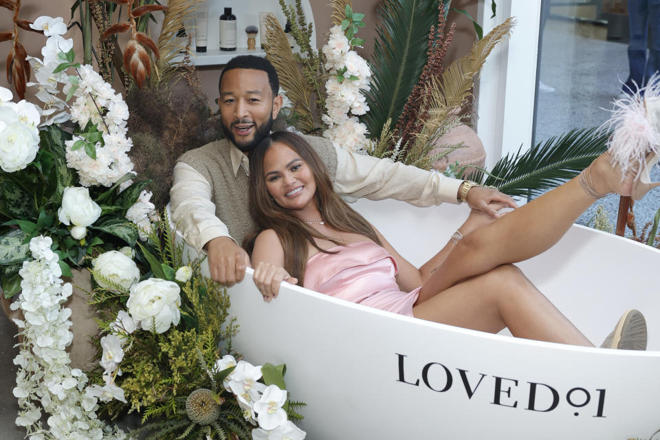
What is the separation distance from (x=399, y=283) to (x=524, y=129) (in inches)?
62.9

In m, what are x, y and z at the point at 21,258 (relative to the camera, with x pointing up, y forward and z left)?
(-0.11, 2.04, 0.92)

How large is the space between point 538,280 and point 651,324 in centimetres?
43

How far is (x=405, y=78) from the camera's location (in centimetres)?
321

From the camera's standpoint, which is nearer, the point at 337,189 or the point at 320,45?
the point at 337,189

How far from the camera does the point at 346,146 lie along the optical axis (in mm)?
2992

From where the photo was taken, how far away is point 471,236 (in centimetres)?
202

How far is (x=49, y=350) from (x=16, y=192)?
509 mm

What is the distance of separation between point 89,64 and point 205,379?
44.5 inches

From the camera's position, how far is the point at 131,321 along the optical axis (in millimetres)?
2043

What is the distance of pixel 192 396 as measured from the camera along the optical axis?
78.2 inches

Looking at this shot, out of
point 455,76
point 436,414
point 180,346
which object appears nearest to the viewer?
point 436,414

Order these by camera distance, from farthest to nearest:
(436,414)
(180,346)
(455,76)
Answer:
(455,76) → (180,346) → (436,414)

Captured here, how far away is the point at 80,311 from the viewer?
2248mm

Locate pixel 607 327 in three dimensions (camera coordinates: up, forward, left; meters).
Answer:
(-0.36, 2.31, -0.94)

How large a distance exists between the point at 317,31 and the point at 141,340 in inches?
82.0

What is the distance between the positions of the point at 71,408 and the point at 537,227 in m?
1.46

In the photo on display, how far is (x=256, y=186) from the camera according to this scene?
90.3 inches

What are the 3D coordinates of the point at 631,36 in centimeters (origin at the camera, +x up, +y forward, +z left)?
(84, 313, -138)

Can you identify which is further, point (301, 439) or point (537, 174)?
point (537, 174)

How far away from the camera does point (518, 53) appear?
11.4 feet

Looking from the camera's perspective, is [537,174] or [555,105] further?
[555,105]

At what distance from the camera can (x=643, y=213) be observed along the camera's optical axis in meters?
3.49
